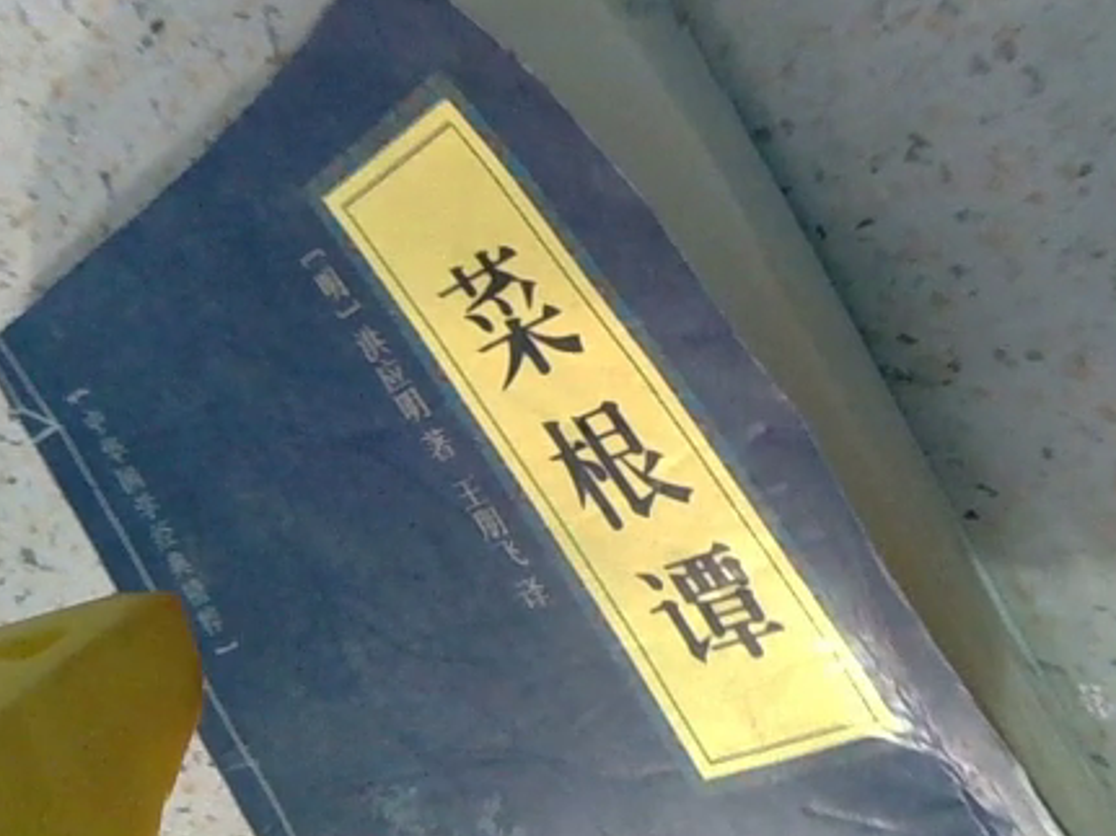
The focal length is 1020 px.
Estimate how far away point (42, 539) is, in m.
0.18
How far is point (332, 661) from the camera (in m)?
0.15
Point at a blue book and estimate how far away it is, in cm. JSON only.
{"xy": [550, 609], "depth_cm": 13.5}
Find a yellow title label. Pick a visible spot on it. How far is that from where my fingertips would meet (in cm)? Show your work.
Where the fingertips would meet: pixel (697, 645), depth ≈ 9.3 cm
Yellow title label: pixel (739, 653), depth ≈ 12.6 cm
Ahead = object depth - fingertip depth = 12.6 - 9.3 = 3.3 cm
Right of the fingertips ≈ 0.6 cm
Down from the fingertips ≈ 1.3 cm
Distance = √(ahead² + right² + down²) = √(3.3² + 0.6² + 1.3²) = 3.6 cm
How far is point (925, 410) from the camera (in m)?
0.13
